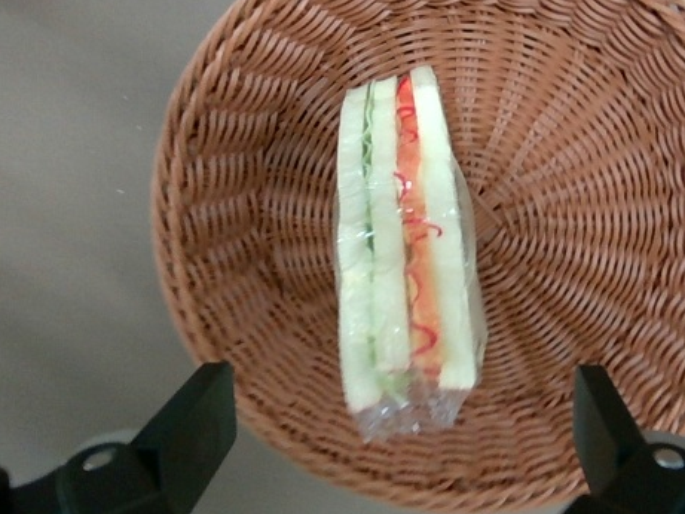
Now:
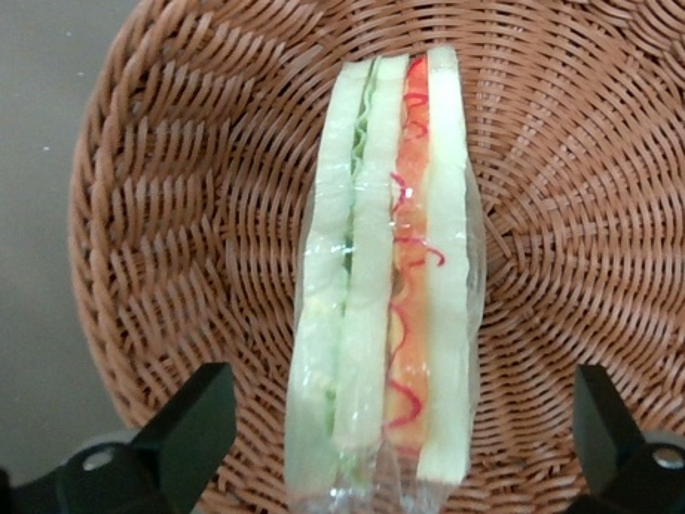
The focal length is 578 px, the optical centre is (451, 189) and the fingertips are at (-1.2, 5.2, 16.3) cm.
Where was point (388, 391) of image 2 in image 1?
[411, 330]
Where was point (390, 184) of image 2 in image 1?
[394, 181]
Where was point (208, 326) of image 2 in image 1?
[269, 314]
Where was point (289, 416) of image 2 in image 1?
[343, 358]
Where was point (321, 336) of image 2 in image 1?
[358, 298]
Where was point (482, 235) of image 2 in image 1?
[469, 209]
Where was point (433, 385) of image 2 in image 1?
[442, 321]
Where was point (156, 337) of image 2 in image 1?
[231, 327]
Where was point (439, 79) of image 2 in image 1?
[422, 93]
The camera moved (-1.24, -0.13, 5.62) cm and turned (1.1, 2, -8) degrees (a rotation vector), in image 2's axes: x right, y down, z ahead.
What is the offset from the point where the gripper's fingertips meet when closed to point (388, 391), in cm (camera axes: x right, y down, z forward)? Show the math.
Match in image 1: (411, 330)
Lens distortion: small
Corrected for the turn = (411, 330) rotated by (-1.1, -2, 8) degrees = (370, 334)
Disparity in y = 334 - 391 = -57 px
Pixels from centre = 334 - 189 = 145 px
Depth = (focal length * move down - pixels from centre * move ahead) / disparity = (578 * (-0.13) - 145 * 5.62) / (-57) = (-75.14 - 814.9) / (-57) = -890.04 / (-57) = 15.6 cm
Right of the camera = (x - centre x) * depth / focal length = (388 - 451) * 15.6 / 578 = -1.7 cm
Down from the camera = (y - centre y) * depth / focal length = (391 - 189) * 15.6 / 578 = 5.5 cm
From the fingertips = (right, down, depth) - fingertips = (-1.7, 5.5, 15.6) - (-1.2, 5.2, 16.3) = (-0.5, 0.3, -0.7) cm
Between the fingers? yes
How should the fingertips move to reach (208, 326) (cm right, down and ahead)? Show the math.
Match in image 1: (269, 314)
Lens distortion: small
Corrected for the turn = (269, 314) rotated by (-1.1, -2, 8) degrees = (229, 299)
Disparity in y = 299 - 326 = -27 px
Pixels from centre = 299 - 189 = 110 px
Depth = (focal length * move down - pixels from centre * move ahead) / disparity = (578 * (-0.13) - 110 * 5.62) / (-27) = (-75.14 - 618.2) / (-27) = -693.34 / (-27) = 25.7 cm
Right of the camera = (x - centre x) * depth / focal length = (208 - 451) * 25.7 / 578 = -10.8 cm
Down from the camera = (y - centre y) * depth / focal length = (326 - 189) * 25.7 / 578 = 6.1 cm
From the fingertips = (right, down, depth) - fingertips = (-10.8, 6.1, 25.7) - (-1.2, 5.2, 16.3) = (-9.6, 0.9, 9.4) cm
Between the fingers? no
